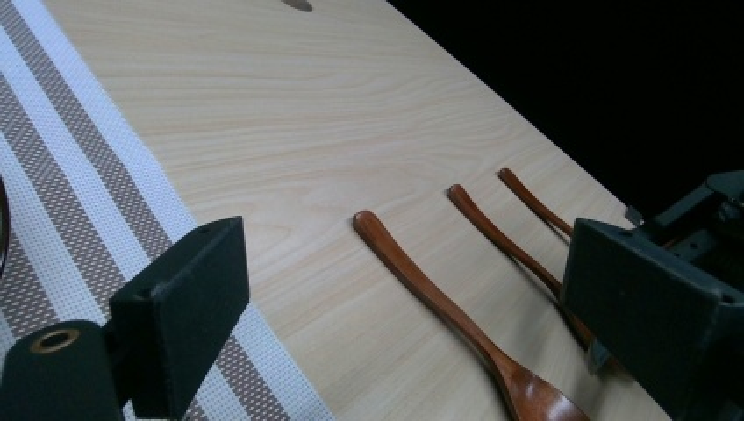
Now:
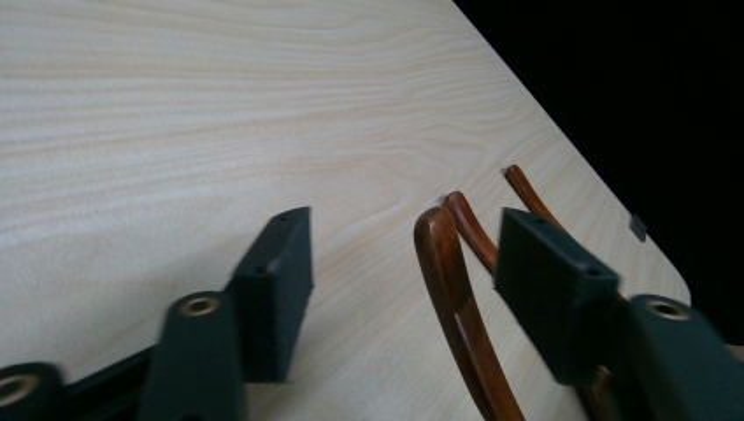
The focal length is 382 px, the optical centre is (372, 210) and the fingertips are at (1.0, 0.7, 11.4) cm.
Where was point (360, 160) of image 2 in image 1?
[386, 167]
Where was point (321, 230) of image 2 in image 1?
[365, 206]
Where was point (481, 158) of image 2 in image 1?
[478, 165]
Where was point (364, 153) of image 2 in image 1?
[388, 163]
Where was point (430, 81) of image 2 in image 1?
[433, 114]
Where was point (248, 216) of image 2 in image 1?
[321, 197]
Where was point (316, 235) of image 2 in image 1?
[362, 209]
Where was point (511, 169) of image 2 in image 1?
[503, 171]
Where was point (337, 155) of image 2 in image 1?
[370, 164]
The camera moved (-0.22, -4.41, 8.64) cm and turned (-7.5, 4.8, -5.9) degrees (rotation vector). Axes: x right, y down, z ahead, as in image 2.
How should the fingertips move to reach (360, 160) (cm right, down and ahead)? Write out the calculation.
In image 1: (386, 167)
Lens distortion: small
With the camera's turn undone = (386, 167) rotated by (7.5, -4.8, 5.9) degrees = (361, 115)
Disparity in y = 115 − 160 = -45 px
Pixels from centre = 115 − 210 = -95 px
Depth = (focal length × move down − pixels from centre × move ahead) ÷ disparity = (382 × (-4.41) − (-95) × 8.64) ÷ (-45) = (-1684.62 − (-820.8)) ÷ (-45) = -863.82 ÷ (-45) = 19.2 cm
Right of the camera = (x − centre x) × depth ÷ focal length = (360 − 372) × 19.2 ÷ 382 = -0.6 cm
Down from the camera = (y − centre y) × depth ÷ focal length = (160 − 210) × 19.2 ÷ 382 = -2.5 cm
Offset = (right, down, depth) − fingertips = (-0.6, -2.5, 19.2) − (1.0, 0.7, 11.4) = (-1.6, -3.2, 7.8) cm
Between the fingers? no
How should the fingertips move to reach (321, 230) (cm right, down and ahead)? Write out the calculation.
In image 1: (365, 206)
Lens distortion: small
With the camera's turn undone = (365, 206) rotated by (7.5, -4.8, 5.9) degrees = (336, 153)
Disparity in y = 153 − 230 = -77 px
Pixels from centre = 153 − 210 = -57 px
Depth = (focal length × move down − pixels from centre × move ahead) ÷ disparity = (382 × (-4.41) − (-57) × 8.64) ÷ (-77) = (-1684.62 − (-492.48)) ÷ (-77) = -1192.14 ÷ (-77) = 15.5 cm
Right of the camera = (x − centre x) × depth ÷ focal length = (321 − 372) × 15.5 ÷ 382 = -2.1 cm
Down from the camera = (y − centre y) × depth ÷ focal length = (230 − 210) × 15.5 ÷ 382 = 0.8 cm
Offset = (right, down, depth) − fingertips = (-2.1, 0.8, 15.5) − (1.0, 0.7, 11.4) = (-3.1, 0.1, 4.1) cm
Between the fingers? no
